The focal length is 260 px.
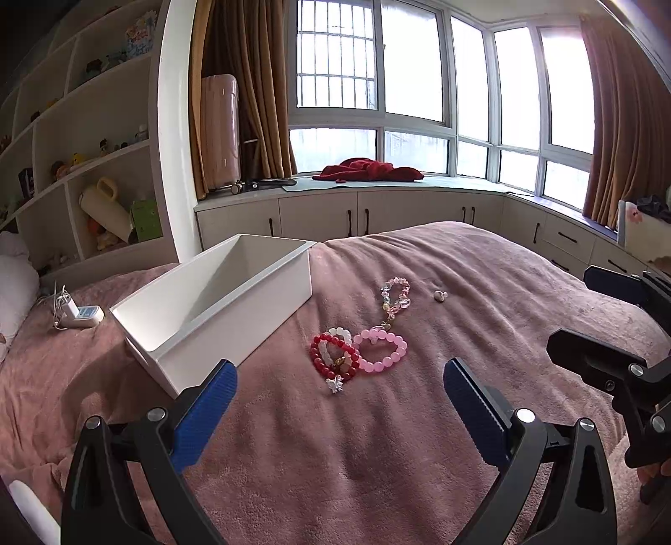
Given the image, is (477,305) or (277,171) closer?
(477,305)

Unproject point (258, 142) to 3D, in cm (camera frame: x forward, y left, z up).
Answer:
(116.2, 42.2, 77.9)

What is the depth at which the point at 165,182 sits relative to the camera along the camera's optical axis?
1.884 ft

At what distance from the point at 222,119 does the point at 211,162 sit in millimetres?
213

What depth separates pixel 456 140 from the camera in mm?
1713

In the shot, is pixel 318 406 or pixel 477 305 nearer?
pixel 318 406

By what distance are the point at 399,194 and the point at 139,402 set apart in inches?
48.64

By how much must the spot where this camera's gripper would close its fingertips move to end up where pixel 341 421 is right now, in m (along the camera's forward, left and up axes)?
(0.101, -0.004, -0.095)

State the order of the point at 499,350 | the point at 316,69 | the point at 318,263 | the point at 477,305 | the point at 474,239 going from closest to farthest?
the point at 499,350
the point at 477,305
the point at 318,263
the point at 474,239
the point at 316,69

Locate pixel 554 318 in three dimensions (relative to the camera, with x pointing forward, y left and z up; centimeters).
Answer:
(30.3, -34.8, -4.7)

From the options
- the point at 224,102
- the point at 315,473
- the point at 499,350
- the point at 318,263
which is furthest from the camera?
the point at 224,102

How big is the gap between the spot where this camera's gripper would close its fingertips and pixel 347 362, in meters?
0.186

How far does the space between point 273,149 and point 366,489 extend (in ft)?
4.750

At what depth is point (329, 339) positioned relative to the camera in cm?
33.2

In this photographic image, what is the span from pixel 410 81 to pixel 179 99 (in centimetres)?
165.8

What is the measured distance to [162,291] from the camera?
0.335 metres

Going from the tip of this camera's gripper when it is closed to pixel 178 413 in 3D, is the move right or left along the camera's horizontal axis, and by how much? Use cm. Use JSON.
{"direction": "left", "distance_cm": 5.3}

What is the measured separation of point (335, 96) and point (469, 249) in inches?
58.46

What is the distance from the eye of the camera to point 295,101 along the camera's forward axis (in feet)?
4.194

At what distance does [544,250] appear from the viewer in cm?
114.7

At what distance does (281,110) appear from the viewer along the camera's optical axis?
1.180 meters

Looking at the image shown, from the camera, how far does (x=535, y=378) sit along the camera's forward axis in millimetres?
221

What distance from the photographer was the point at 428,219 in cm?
127.2

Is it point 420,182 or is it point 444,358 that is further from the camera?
point 420,182

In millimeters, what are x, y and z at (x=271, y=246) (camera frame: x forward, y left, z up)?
(442, 119, 76)

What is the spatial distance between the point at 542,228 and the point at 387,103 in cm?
134.3

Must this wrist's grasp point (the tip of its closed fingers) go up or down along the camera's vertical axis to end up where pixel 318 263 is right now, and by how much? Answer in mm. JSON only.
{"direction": "up", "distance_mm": 89}
